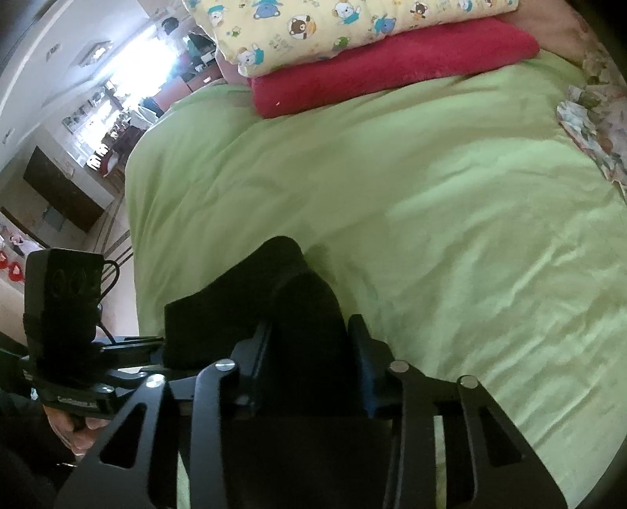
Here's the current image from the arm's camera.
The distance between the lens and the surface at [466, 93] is 17.2 centimeters.
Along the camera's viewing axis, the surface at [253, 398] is 6.7 centimeters out.
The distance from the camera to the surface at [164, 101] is 153.3 centimeters.
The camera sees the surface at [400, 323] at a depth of 12.3 centimeters.
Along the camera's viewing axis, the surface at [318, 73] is 22.7 centimeters out.
